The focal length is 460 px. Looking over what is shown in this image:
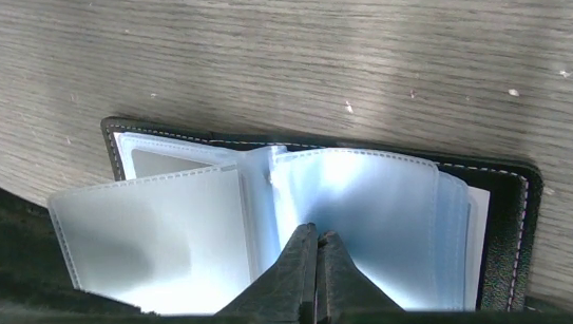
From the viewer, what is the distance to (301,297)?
87 millimetres

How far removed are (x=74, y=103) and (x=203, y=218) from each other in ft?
0.286

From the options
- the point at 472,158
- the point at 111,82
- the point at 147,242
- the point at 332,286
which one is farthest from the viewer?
the point at 111,82

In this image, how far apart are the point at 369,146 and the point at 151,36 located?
0.085 meters

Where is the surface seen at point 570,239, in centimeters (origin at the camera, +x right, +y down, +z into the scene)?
(7.4, 2.0, 11.2)

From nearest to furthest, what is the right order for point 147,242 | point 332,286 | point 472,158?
point 332,286 → point 472,158 → point 147,242

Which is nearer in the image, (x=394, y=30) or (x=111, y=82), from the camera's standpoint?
(x=394, y=30)

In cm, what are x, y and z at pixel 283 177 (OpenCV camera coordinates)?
(-0.1, 0.5, 14.7)

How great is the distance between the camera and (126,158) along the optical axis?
7.34 inches

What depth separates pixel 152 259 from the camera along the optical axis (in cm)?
14.1

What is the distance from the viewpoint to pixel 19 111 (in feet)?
0.719

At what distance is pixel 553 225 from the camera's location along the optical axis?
0.371ft

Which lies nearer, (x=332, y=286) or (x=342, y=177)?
(x=332, y=286)

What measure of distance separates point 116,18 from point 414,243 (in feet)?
0.417

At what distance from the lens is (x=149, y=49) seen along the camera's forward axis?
0.165m

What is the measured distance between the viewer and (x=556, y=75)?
0.102 m

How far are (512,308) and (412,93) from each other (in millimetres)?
67

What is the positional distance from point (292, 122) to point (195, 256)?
2.10 inches

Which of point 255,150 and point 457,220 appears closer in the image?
point 457,220

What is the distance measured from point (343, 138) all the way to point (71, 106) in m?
0.123

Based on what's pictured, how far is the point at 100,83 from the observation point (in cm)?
18.4

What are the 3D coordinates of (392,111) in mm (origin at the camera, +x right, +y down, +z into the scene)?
(30, -14, 126)

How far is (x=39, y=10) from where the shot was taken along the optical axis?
18.7cm
